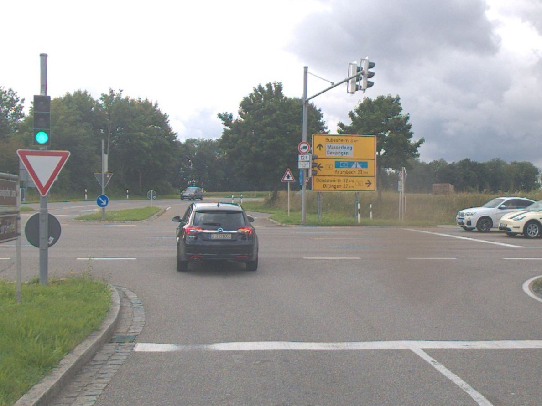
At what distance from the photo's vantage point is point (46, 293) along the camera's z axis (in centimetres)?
1115

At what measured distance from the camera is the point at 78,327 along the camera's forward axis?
321 inches

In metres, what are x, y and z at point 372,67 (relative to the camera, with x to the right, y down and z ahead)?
(4.02, -5.13, 29.06)

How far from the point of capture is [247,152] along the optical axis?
2613 inches

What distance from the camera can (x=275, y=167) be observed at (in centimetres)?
6691

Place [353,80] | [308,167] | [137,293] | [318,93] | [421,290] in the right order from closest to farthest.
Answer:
[137,293] → [421,290] → [353,80] → [318,93] → [308,167]

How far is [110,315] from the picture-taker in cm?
966

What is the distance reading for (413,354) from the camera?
25.7 feet

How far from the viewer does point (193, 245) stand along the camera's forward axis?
1573 cm

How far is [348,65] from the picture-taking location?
30.4 m

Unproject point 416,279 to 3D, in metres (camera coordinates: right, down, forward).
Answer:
(3.17, 1.58, 15.85)

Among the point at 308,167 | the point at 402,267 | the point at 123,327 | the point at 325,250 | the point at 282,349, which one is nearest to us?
the point at 282,349

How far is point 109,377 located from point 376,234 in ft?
79.6

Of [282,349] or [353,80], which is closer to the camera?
[282,349]

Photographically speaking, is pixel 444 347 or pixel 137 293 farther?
pixel 137 293

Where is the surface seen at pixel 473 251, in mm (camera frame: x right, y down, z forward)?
(6449, 1469, 23095)

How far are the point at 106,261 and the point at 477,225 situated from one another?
20853 mm

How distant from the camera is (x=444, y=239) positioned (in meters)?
28.0

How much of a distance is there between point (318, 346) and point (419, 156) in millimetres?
49515

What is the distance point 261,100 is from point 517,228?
40985 mm

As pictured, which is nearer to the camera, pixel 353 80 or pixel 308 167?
pixel 353 80

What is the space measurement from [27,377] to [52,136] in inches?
2694

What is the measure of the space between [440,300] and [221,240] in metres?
5.15
